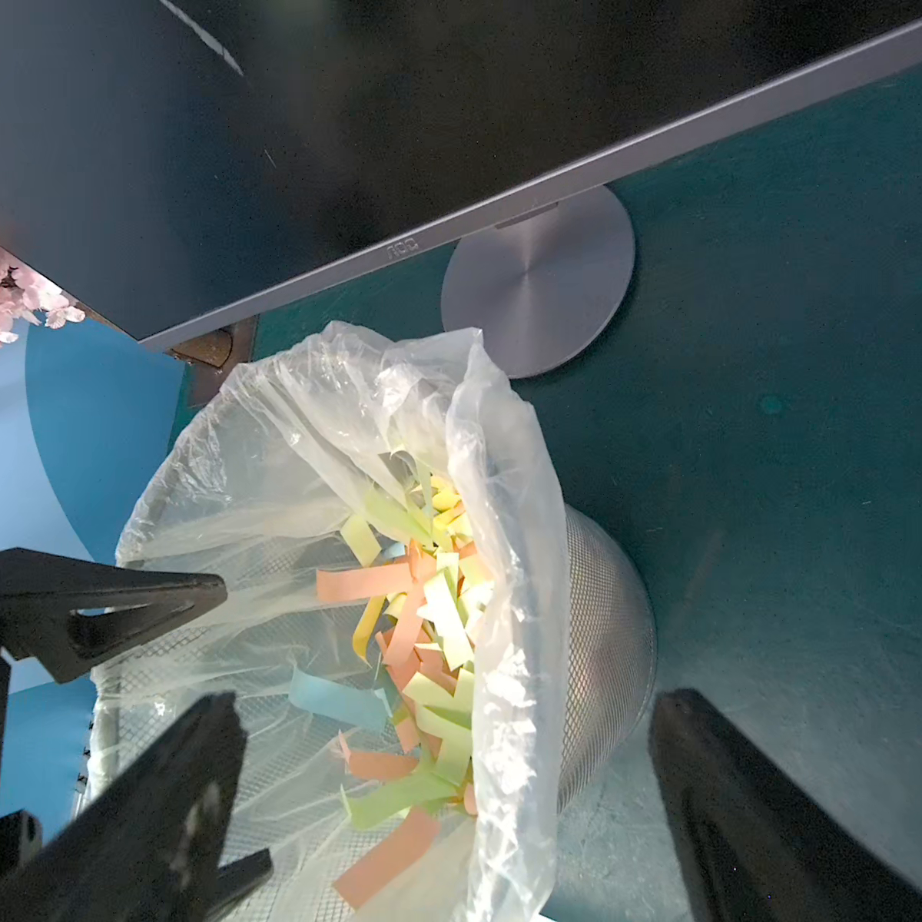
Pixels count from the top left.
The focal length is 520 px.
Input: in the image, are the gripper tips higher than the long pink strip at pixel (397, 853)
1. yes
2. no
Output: 1. yes
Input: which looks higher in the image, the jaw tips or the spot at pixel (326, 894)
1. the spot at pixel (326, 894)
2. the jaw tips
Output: 2. the jaw tips
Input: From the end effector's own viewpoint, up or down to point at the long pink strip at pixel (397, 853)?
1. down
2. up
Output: 1. down
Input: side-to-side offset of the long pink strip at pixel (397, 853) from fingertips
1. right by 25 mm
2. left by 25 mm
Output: 2. left by 25 mm
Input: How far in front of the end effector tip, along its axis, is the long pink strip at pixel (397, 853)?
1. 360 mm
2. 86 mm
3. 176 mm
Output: 2. 86 mm
